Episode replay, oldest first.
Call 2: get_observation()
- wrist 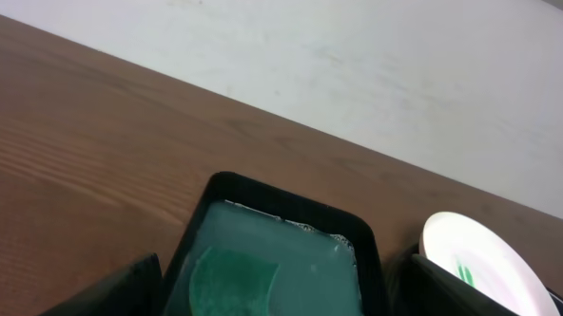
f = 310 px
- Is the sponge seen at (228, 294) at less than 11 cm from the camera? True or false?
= false
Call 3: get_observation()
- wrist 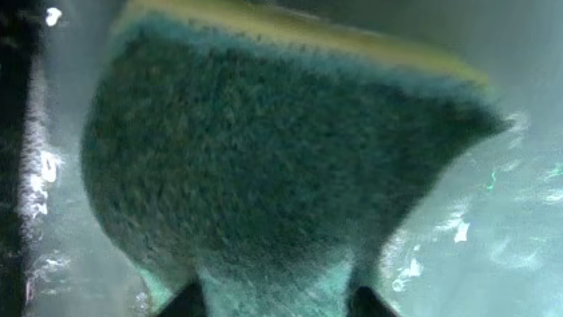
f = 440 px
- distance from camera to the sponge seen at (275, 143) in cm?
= 7.7
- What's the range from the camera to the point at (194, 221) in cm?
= 8.1
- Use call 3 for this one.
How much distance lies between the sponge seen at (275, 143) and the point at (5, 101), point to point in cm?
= 5.9
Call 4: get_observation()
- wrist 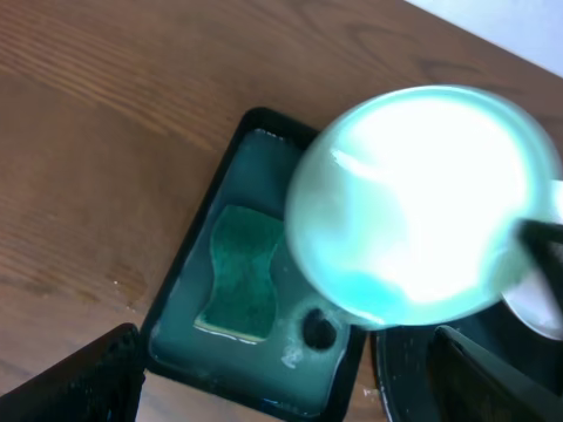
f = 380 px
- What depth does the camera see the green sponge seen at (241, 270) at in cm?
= 36.2
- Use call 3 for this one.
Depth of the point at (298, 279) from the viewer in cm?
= 8.5
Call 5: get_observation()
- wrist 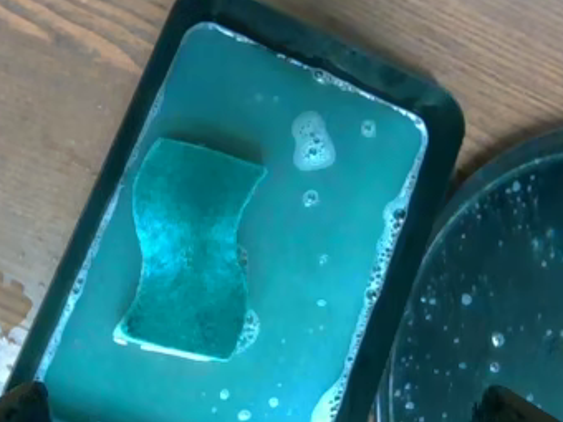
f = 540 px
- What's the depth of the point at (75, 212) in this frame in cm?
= 31.6
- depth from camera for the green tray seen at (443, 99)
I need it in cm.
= 33.7
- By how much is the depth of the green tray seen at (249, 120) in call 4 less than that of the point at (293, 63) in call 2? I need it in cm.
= 15.2
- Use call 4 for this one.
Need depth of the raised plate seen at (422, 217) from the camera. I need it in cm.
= 26.8
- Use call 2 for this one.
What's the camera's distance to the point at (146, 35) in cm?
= 54.2
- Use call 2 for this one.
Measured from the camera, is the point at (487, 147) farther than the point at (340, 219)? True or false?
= true
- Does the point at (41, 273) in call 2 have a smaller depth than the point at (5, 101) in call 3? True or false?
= false
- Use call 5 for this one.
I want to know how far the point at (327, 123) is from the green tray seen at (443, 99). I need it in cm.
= 7.2
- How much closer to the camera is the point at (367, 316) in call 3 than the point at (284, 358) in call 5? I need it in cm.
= 24.7
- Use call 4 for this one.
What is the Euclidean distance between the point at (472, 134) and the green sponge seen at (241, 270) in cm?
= 22.5
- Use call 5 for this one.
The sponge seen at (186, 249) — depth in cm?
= 30.1
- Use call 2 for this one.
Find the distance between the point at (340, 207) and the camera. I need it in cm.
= 43.2
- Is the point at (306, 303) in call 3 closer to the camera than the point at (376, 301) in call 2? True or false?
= true
